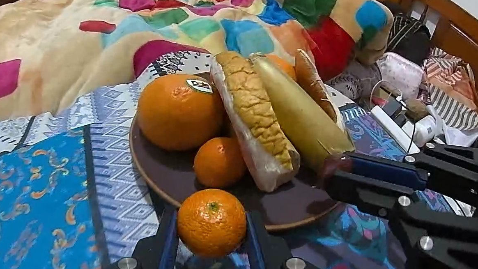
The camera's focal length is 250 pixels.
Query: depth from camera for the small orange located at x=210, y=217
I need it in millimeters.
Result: 107 millimeters
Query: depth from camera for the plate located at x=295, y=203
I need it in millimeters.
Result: 169 millimeters
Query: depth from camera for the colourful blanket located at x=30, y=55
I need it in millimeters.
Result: 352 millimeters
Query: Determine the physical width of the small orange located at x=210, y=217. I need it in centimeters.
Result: 3.1 centimeters
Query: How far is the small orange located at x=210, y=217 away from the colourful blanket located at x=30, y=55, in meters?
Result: 0.465 meters
